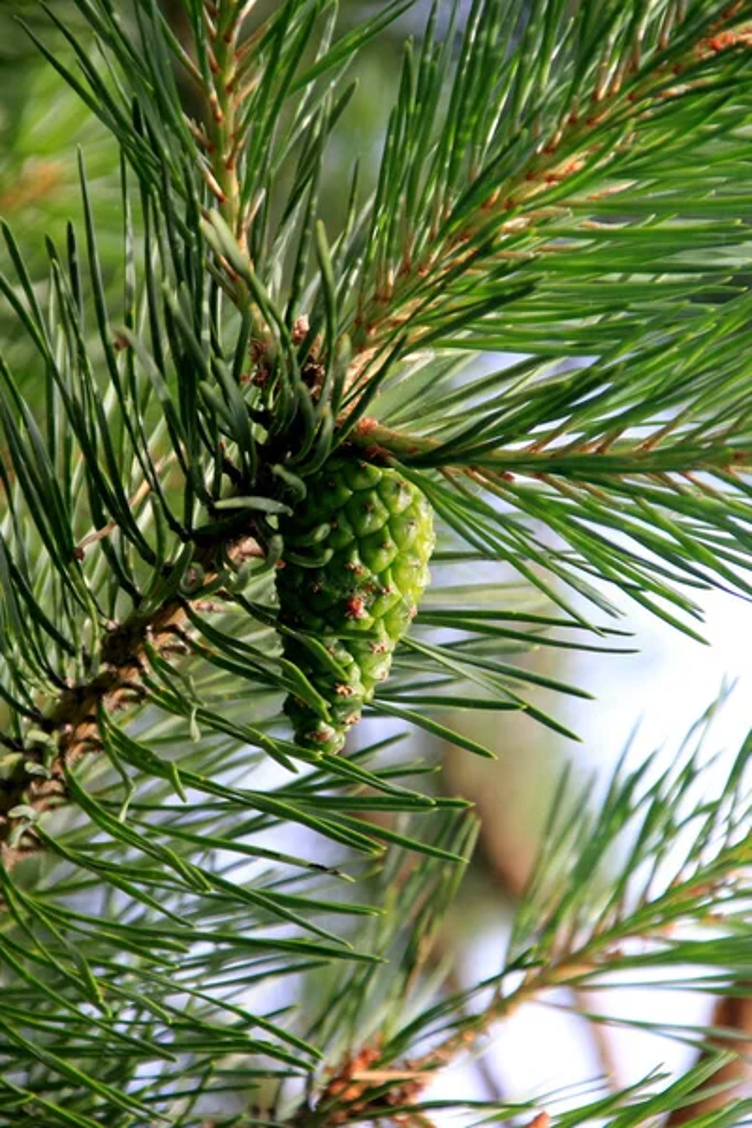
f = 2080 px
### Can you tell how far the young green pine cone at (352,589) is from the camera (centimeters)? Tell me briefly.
The young green pine cone at (352,589) appears at a camera distance of 31.0 cm.

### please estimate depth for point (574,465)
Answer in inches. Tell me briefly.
The estimated depth of point (574,465) from the camera is 11.8 in.

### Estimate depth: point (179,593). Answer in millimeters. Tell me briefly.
From the viewpoint of this photo, point (179,593) is 317 mm away.

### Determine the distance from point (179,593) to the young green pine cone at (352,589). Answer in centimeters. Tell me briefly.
Point (179,593) and the young green pine cone at (352,589) sit about 2.7 cm from each other.

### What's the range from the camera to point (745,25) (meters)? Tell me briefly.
The range from the camera to point (745,25) is 0.282 m.

